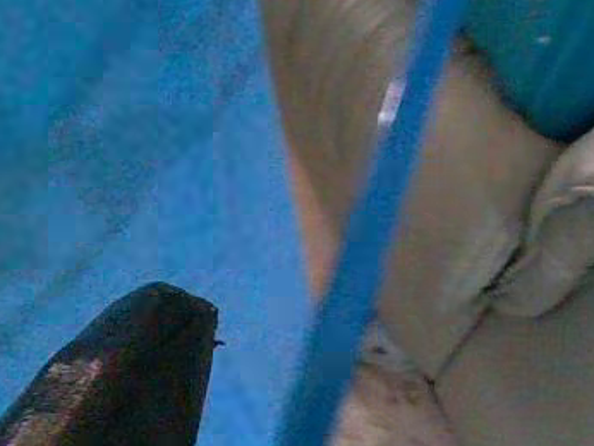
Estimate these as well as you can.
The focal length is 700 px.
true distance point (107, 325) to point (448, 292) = 49.2 centimetres.
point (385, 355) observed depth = 77.6 centimetres.
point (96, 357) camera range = 7.4 centimetres.
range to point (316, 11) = 65.8 centimetres.
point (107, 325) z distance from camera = 8.4 centimetres.
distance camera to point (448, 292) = 55.2 centimetres.
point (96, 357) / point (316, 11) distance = 62.1 centimetres.
